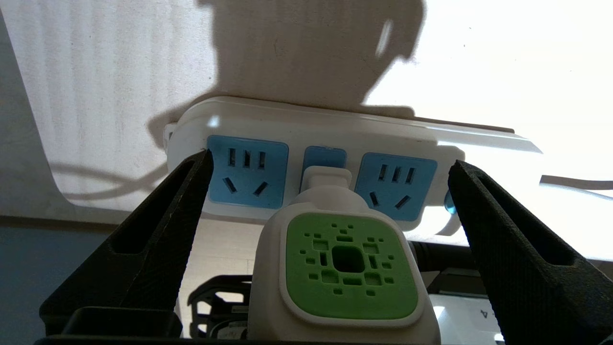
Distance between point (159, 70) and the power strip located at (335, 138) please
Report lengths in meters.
0.08
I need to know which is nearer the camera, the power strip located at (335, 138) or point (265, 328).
point (265, 328)
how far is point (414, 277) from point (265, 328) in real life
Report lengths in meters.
0.04
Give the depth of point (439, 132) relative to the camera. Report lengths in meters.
0.13
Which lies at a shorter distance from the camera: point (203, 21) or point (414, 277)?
point (414, 277)
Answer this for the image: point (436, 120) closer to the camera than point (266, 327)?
No.
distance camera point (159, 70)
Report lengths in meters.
0.13
